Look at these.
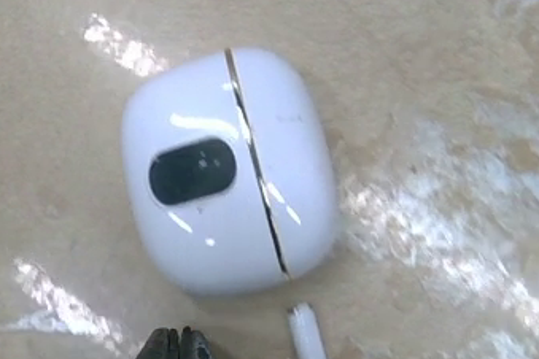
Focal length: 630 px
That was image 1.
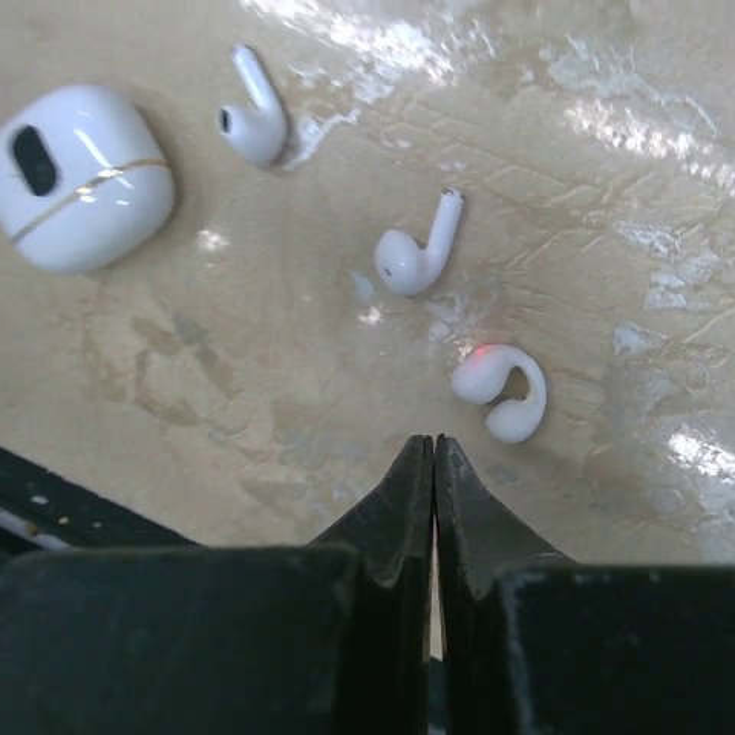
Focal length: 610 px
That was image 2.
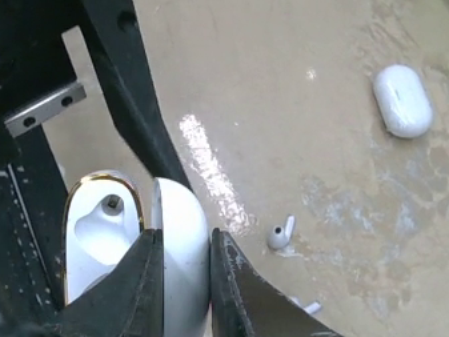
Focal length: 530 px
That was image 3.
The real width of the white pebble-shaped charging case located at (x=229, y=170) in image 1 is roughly 4.3 cm.
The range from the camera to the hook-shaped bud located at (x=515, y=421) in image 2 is 16.9 cm.
